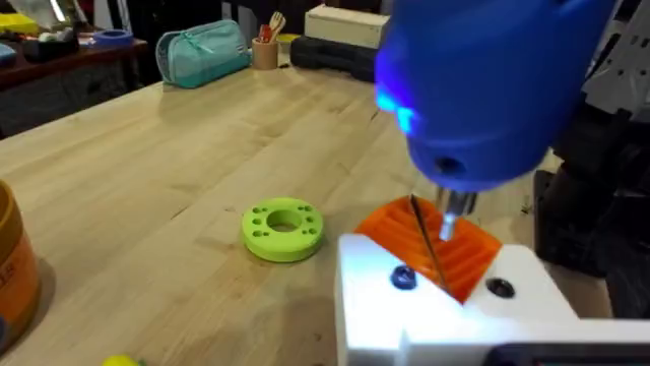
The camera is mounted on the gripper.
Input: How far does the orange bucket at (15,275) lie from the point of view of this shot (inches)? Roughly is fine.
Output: It's 11 in away.
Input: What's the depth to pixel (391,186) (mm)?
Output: Close to 506 mm.
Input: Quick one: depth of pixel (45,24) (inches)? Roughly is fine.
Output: Estimated at 60 in.
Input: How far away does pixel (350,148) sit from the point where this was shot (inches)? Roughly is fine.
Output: I'd estimate 23 in.
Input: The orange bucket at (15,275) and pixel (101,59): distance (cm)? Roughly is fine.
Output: Somewhere around 156 cm.
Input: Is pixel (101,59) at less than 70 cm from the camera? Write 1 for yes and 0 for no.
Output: 0
